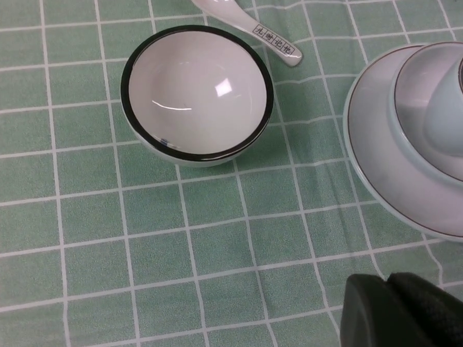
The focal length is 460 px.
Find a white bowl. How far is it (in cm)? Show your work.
Location: (196, 93)
Edges: (144, 42), (247, 146)
Span in the image = sqrt((247 - 144)^2 + (146 - 42)^2) = 146 px
True span: about 11.1 cm
Distance = focal length * true span / span in the image = 460 * 11.1 / 146 = 35.0 cm
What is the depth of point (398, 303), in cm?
10.0
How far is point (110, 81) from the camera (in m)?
0.40
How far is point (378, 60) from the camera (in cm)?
41.0
